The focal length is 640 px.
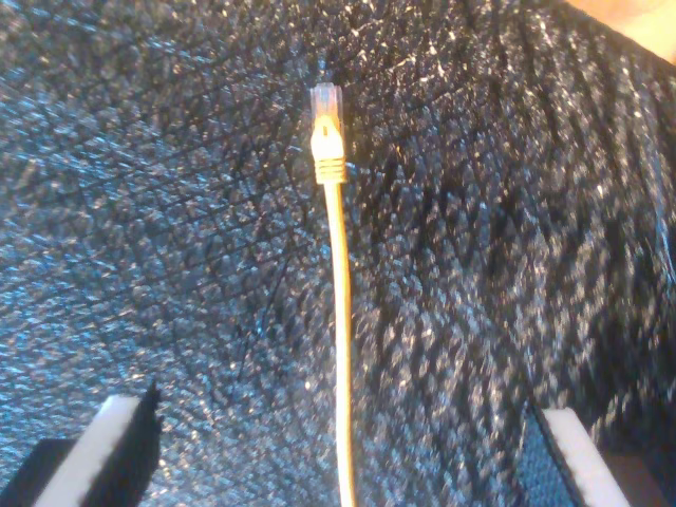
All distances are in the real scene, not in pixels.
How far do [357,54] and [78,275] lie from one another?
142 mm

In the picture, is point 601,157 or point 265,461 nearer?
point 601,157

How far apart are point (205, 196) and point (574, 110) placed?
0.148m

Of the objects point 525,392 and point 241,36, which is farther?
point 525,392

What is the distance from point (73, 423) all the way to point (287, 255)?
0.386 ft

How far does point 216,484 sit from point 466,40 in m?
0.213

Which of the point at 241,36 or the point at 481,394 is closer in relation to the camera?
the point at 241,36

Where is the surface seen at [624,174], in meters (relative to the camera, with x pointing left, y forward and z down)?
(-0.111, 0.257, -0.030)

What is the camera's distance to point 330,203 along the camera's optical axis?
0.251m

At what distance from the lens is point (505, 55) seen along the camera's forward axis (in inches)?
9.69

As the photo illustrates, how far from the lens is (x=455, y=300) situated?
0.877 ft

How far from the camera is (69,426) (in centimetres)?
27.6

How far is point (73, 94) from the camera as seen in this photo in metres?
0.248

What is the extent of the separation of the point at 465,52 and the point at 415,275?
8.9 cm

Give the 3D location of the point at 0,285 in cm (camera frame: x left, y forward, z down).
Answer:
(14.0, 26.3, 1.4)

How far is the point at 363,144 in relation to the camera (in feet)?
0.826

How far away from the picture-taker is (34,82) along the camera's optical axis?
247 millimetres

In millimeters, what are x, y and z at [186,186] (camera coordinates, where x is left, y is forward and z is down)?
(63, 256, -25)

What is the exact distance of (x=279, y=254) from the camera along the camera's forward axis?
0.860 feet

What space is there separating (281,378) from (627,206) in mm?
158

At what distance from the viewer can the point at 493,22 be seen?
24.4cm
